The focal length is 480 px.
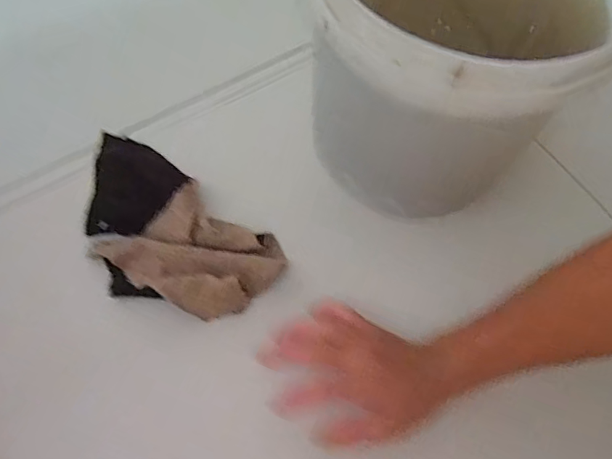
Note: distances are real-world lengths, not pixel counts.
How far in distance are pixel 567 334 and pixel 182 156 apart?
414 millimetres

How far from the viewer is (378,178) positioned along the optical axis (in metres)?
0.465

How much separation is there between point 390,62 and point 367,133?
13.3 cm

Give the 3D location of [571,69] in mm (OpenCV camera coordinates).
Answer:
(161, -97, 289)

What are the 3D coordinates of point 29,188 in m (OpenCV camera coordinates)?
(-0.297, -0.044, 0.511)

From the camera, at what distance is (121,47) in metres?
1.060

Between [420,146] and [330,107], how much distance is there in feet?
0.294

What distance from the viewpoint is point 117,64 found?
1.076 meters

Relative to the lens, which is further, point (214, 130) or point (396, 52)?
point (214, 130)

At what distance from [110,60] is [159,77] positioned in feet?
0.354

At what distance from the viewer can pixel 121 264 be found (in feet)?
1.453

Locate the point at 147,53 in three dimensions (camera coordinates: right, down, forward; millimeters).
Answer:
(-357, -396, 1074)

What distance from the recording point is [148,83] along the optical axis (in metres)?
1.101

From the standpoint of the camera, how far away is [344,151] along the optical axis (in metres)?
0.453

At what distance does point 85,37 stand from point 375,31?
956 millimetres

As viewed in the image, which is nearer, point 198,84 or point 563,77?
point 563,77

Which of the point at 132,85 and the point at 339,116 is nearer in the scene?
the point at 339,116

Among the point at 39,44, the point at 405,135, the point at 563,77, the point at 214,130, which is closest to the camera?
the point at 563,77

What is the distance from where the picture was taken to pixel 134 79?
1.095 meters

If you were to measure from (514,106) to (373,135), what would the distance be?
14.5 centimetres

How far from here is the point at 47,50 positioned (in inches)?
40.45

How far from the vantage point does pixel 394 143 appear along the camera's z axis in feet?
1.429

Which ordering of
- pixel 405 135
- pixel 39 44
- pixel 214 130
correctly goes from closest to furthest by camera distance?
pixel 405 135
pixel 214 130
pixel 39 44
